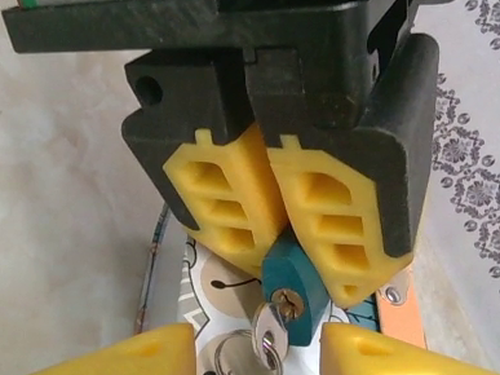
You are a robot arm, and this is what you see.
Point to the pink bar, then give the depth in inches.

The camera can't see the pink bar from here.

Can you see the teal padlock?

Yes.

